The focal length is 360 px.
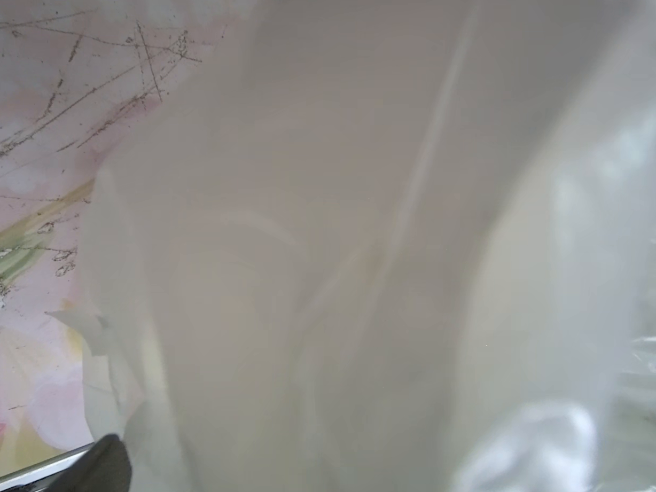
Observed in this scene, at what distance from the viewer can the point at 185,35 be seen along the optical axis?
0.277 meters

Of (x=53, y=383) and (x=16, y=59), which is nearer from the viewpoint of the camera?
(x=16, y=59)

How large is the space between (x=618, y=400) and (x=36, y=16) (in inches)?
15.09

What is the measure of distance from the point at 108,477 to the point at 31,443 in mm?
252

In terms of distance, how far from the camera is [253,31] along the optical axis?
0.295m

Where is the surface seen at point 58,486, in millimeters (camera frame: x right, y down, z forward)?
(-57, 48, 71)

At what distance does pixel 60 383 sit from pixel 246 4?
0.321 metres

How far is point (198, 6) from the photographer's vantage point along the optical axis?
280mm

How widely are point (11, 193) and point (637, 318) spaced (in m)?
0.353

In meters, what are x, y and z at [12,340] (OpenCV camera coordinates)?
(-0.222, 0.062, 0.235)

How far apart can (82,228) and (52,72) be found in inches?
3.93

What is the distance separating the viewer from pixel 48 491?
0.229 ft

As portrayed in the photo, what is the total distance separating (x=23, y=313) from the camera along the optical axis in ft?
0.776

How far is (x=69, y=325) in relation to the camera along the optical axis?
0.246 metres

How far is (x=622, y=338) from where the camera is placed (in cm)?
16.4

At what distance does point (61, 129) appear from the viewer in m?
0.237

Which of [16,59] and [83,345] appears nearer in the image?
[16,59]

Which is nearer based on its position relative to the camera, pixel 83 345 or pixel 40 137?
pixel 40 137

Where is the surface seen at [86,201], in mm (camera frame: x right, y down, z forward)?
(-177, -31, 250)

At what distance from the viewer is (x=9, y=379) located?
237 mm

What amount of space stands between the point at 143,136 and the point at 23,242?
0.108m
